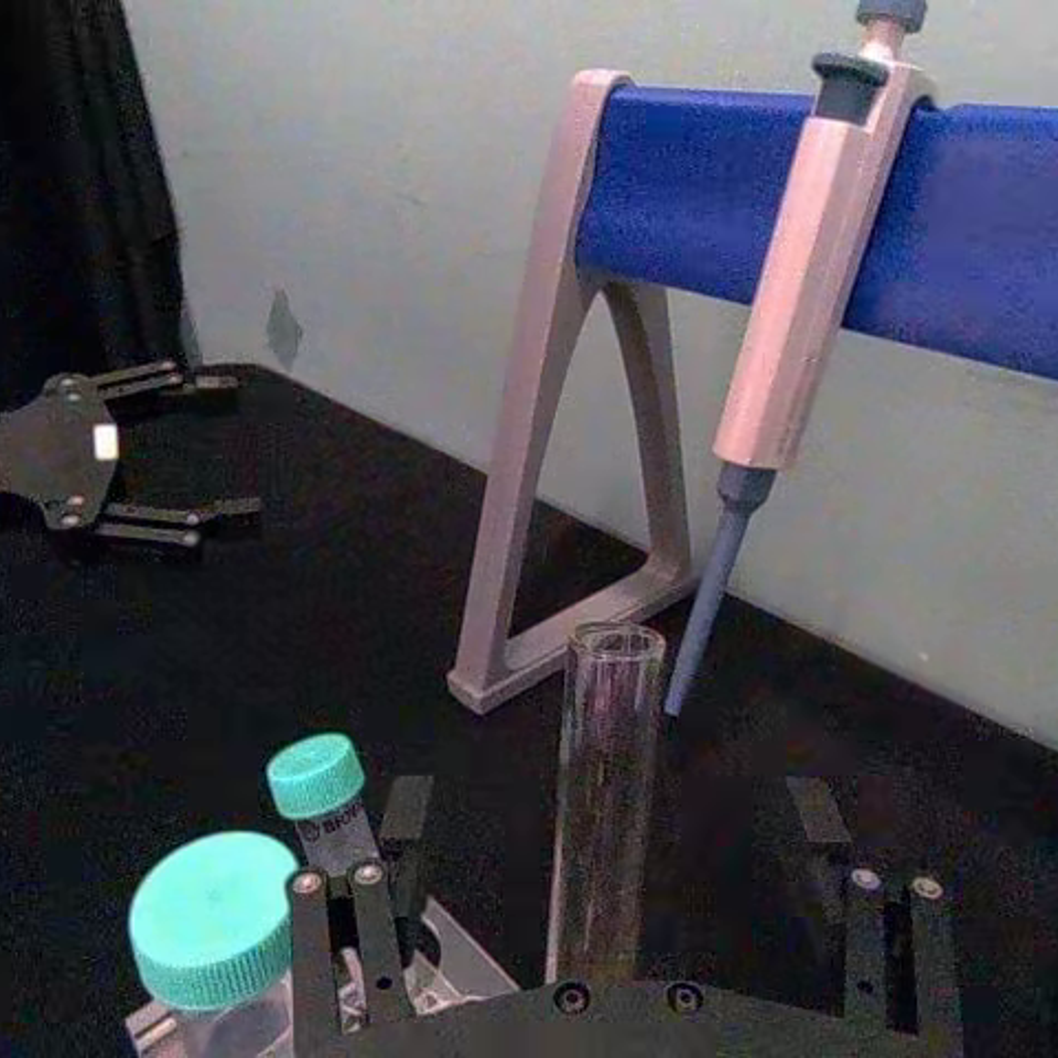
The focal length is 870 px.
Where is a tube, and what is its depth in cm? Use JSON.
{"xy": [609, 750], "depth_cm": 15.6}
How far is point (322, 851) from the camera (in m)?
0.21
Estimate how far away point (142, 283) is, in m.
0.89
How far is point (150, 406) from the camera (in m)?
0.39
